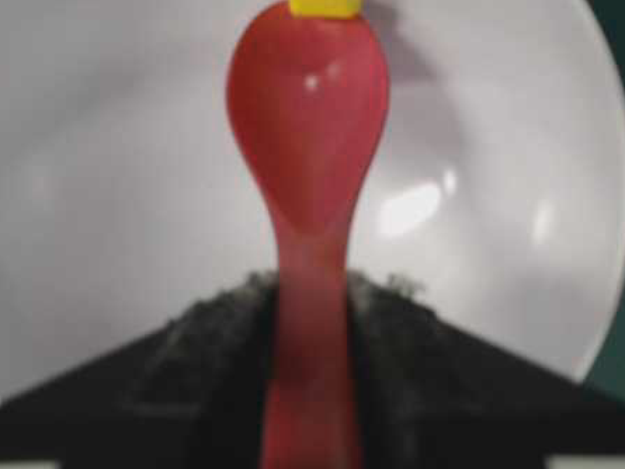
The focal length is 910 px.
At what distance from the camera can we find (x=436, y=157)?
238mm

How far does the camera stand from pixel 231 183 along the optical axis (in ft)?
0.818

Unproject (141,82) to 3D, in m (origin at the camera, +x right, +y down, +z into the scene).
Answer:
(-0.045, -0.040, 0.239)

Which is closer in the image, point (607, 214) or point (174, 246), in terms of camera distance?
point (607, 214)

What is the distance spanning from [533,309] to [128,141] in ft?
0.370

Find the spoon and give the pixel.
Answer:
(304,159)

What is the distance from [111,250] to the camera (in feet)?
0.787

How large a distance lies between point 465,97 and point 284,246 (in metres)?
0.084

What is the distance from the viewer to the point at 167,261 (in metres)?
0.246

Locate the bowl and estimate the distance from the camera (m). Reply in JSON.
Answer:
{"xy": [87, 188], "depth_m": 0.237}

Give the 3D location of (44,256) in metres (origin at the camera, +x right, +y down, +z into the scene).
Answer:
(-0.066, 0.005, 0.226)

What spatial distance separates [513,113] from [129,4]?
96 millimetres

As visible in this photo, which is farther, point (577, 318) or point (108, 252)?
point (108, 252)

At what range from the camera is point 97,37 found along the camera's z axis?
0.225 meters

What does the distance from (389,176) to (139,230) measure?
68mm

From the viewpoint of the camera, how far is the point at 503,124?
221 millimetres

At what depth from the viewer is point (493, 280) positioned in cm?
22.2

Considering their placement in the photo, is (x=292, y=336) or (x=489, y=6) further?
(x=489, y=6)

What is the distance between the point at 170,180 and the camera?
0.813ft
